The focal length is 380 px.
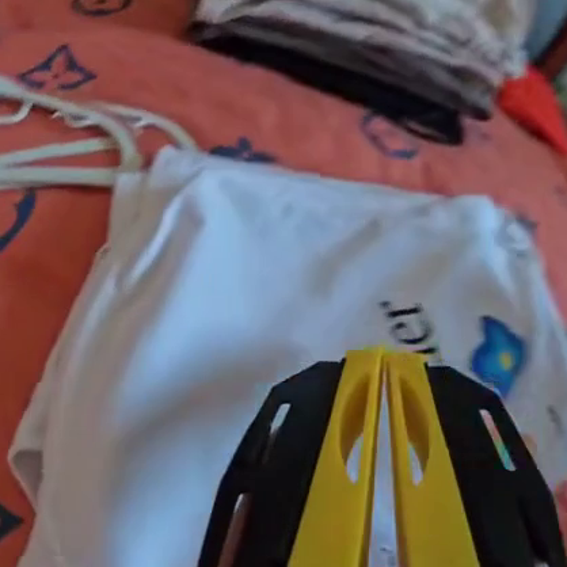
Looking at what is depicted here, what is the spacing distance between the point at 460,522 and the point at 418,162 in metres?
0.378

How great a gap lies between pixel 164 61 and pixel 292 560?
1.242 ft

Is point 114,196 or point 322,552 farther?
point 114,196

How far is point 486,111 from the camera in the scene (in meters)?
0.396

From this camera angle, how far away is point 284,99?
0.347m

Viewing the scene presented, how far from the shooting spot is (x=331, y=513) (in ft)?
0.214

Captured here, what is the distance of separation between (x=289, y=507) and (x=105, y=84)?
331mm

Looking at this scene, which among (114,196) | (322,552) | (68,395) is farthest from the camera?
(114,196)

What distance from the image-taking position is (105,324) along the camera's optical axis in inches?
7.05

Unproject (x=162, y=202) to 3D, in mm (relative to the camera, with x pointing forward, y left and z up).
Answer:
(219, 71, 47)

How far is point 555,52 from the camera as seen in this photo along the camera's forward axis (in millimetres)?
709

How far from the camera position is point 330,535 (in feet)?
0.200

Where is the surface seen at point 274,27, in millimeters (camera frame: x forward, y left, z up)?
(326, 20, 241)

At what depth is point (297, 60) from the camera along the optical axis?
1.194ft

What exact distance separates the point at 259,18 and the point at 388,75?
5.84 inches

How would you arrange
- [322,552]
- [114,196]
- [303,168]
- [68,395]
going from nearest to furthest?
[322,552]
[68,395]
[114,196]
[303,168]

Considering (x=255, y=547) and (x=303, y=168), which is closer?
(x=255, y=547)

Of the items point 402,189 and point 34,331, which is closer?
point 34,331

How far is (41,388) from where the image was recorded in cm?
15.9

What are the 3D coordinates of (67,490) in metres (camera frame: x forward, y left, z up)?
(0.136, 0.097, -0.081)

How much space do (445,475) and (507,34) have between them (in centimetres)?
48.1

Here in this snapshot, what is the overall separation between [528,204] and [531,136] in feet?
0.803

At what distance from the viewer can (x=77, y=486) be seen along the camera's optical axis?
13.8 cm
